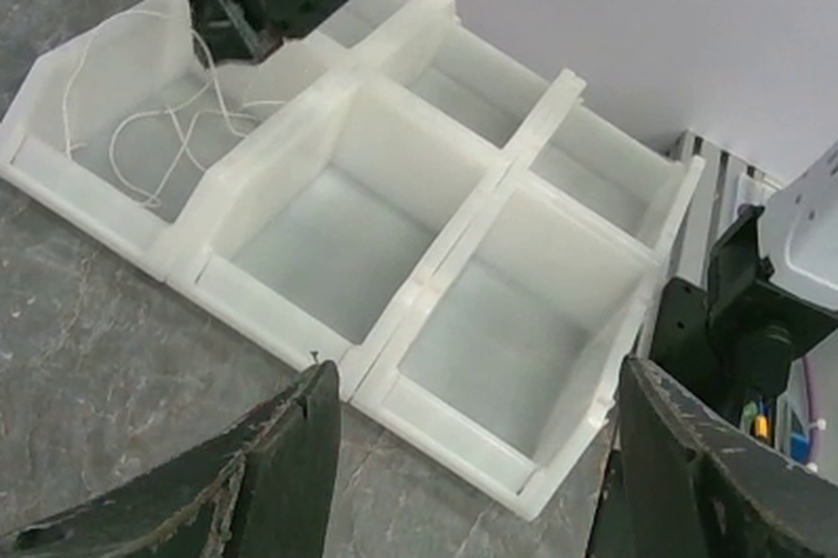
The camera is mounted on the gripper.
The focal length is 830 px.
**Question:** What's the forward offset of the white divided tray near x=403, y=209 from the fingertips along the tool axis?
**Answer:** Along where the gripper points, the separation between its tips and the white divided tray is 0.332 m.

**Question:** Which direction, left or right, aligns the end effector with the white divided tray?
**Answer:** With respect to the fingers, the white divided tray is located on the left.

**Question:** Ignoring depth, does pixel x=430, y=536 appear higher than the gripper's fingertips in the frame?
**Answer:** No.

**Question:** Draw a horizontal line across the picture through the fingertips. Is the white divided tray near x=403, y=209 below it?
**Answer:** No.

